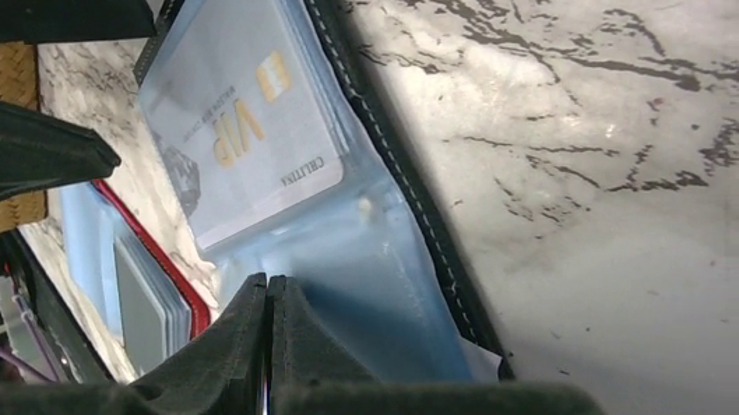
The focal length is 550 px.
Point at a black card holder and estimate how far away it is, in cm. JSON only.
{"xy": [457, 292], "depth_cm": 10.9}
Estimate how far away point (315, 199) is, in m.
0.124
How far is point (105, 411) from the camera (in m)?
0.033
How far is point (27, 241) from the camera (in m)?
0.540
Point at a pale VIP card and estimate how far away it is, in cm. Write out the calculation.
Pixel: (228, 101)
Endpoints: (194, 17), (276, 213)
Span in the image = sqrt((276 - 194)^2 + (213 - 17)^2) = 212 px
True span ≈ 5.4 cm
Depth = focal length * true span / span in the image = 550 * 5.4 / 212 = 14.0 cm
